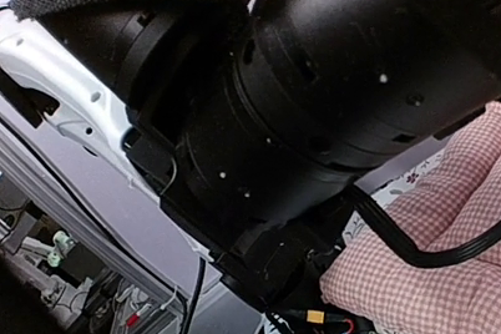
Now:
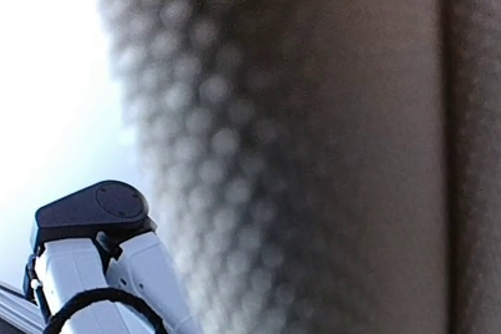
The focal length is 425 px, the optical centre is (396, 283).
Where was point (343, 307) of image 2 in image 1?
out of view
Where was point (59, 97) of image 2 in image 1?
out of view
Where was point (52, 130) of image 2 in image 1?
out of view
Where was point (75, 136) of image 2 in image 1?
out of view
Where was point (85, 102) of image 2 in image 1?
out of view
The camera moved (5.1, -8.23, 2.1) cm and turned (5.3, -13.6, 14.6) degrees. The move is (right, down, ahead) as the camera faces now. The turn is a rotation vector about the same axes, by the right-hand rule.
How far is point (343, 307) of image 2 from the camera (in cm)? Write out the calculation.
Match in image 1: out of view, so can't triangulate
Estimated depth ≈ 4.4 cm
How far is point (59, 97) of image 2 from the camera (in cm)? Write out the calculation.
Match in image 1: out of view, so can't triangulate
Estimated depth ≈ 36.4 cm
